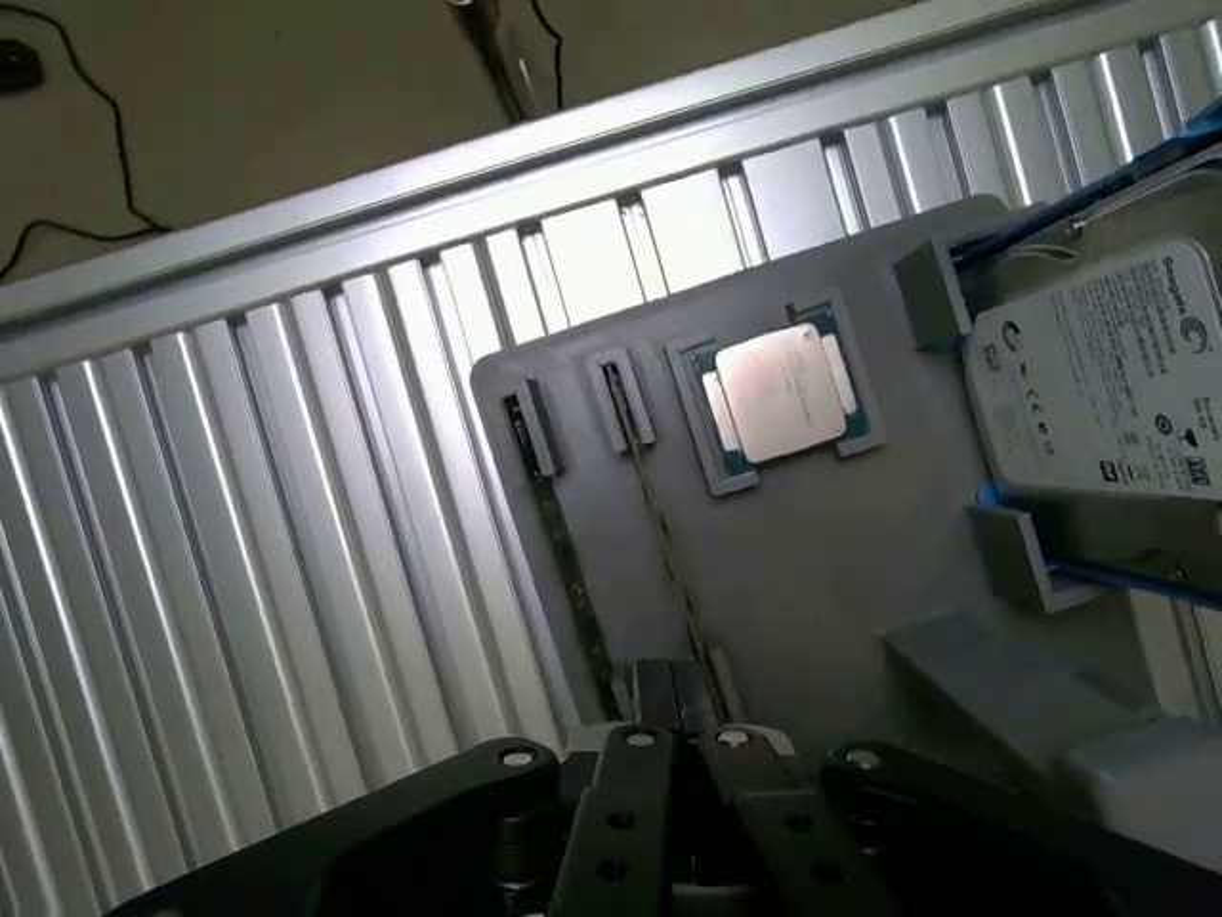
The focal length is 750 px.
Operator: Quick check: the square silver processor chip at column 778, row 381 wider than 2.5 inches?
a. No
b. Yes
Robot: a.
